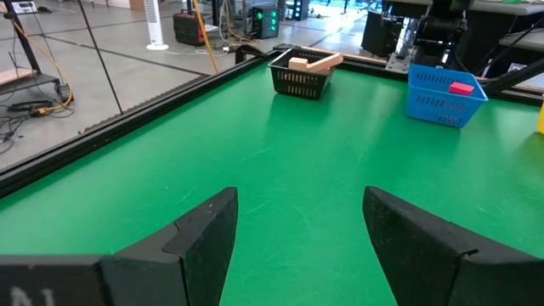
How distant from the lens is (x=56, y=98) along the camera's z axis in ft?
7.634

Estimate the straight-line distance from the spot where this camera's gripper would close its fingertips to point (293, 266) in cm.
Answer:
13.6

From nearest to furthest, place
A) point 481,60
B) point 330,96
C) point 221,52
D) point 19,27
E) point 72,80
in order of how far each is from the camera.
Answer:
point 330,96
point 481,60
point 19,27
point 72,80
point 221,52

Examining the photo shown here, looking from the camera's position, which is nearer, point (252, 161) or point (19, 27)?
point (252, 161)

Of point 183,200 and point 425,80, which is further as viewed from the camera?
point 425,80

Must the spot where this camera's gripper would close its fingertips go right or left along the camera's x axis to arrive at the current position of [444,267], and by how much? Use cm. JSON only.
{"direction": "right", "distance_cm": 2.8}

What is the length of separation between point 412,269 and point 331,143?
1.064ft

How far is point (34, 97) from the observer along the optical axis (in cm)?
227.6

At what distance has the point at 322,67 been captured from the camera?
50.6 cm

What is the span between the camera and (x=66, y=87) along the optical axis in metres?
2.429

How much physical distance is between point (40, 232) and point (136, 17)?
20.263 ft

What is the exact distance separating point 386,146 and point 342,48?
3.658 meters

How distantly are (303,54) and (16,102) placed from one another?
264.6 centimetres

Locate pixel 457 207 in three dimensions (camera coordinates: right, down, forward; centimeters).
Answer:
(19.8, 5.6, 29.5)

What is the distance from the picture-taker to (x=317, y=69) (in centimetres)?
50.2

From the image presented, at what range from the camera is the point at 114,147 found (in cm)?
35.0

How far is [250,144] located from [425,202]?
223 mm

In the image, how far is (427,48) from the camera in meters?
0.606

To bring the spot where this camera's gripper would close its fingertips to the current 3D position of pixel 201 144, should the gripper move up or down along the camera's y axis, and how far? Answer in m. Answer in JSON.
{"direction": "up", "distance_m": 0.034}

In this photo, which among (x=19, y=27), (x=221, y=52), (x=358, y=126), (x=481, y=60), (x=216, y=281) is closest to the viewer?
(x=216, y=281)

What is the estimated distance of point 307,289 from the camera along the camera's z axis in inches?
8.21

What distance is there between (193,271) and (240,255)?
17.5cm

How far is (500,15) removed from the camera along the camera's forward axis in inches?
30.63

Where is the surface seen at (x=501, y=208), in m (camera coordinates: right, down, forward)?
(0.248, 0.058, 0.297)

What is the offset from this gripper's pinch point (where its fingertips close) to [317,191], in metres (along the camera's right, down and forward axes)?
(0.037, 0.021, 0.195)

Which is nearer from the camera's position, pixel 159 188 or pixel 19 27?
pixel 159 188

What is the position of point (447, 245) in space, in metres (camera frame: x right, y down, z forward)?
(0.039, 0.020, 0.062)
